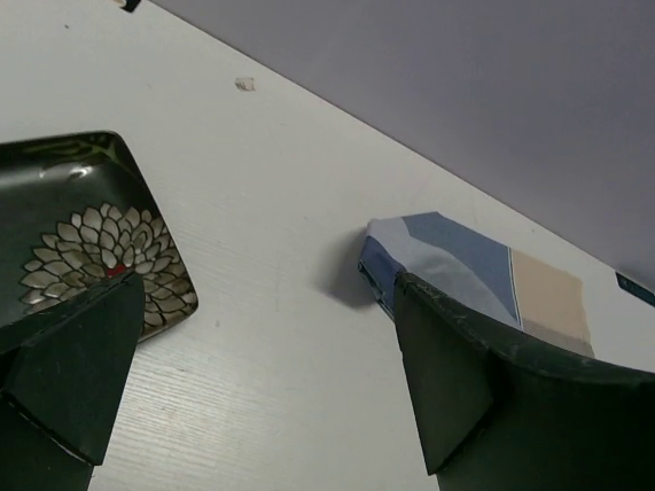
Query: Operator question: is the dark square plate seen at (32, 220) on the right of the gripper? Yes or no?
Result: No
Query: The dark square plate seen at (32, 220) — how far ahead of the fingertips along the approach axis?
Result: Estimated 15.3 cm.
